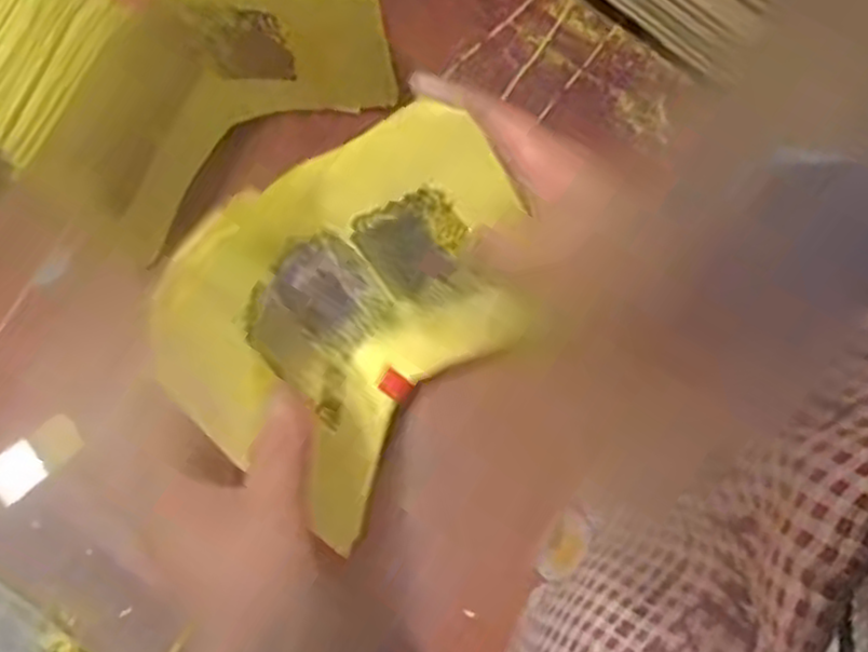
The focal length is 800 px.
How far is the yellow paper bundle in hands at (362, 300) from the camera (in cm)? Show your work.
Opposite edges: (479, 127), (221, 453)
Real size ≈ 19.3 cm
Size in the image = √((479 − 221)² + (453 − 127)²) = 416 px
Distance from the camera = focal length × real size / size in the image = 800 × 19.3 / 416 = 37.1 cm
